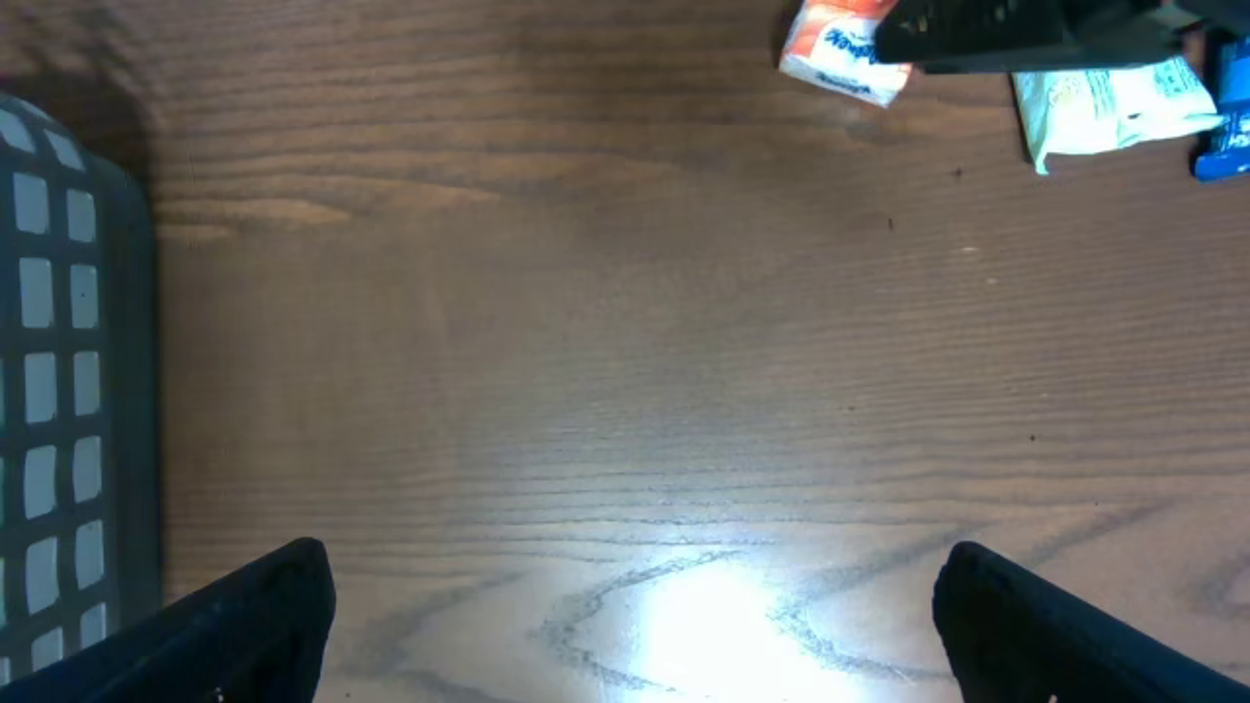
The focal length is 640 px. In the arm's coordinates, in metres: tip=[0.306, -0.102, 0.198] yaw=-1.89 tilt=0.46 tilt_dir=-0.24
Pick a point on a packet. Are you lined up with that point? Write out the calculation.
Packet: at (1090, 110)
Spot straight below the gripper: (644, 424)
Error right in the image ≈ 0.191 m
Error up in the image ≈ 0.142 m
Image right, in the arm's axes = (cos(yaw), sin(yaw)) = (cos(-1.89), sin(-1.89)) = (-0.314, -0.949)
Image up, in the arm's axes = (-sin(yaw), cos(yaw)) = (0.949, -0.314)
Move = error right · image right + error up · image up = 0.191 · (-0.314, -0.949) + 0.142 · (0.949, -0.314) = (0.075, -0.226) m
Target = tip + move = (0.306, -0.102) + (0.075, -0.226) = (0.381, -0.328) m
Distance to move = √(0.075² + (-0.226)²) = 0.238 m
Lined up (within 0.02 m)? 0.238 ≥ 0.02, so no
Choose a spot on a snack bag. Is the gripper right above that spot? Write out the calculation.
Snack bag: at (831, 51)
Spot straight below the gripper: (644, 424)
Error right in the image ≈ 0.078 m
Error up in the image ≈ 0.164 m
Image right, in the arm's axes = (cos(yaw), sin(yaw)) = (cos(-1.89), sin(-1.89)) = (-0.314, -0.949)
Image up, in the arm's axes = (-sin(yaw), cos(yaw)) = (0.949, -0.314)
Move = error right · image right + error up · image up = 0.078 · (-0.314, -0.949) + 0.164 · (0.949, -0.314) = (0.131, -0.126) m
Target = tip + move = (0.306, -0.102) + (0.131, -0.126) = (0.437, -0.228) m
Distance to move = √(0.131² + (-0.126)²) = 0.182 m
Lined up (within 0.02 m)? 0.182 ≥ 0.02, so no
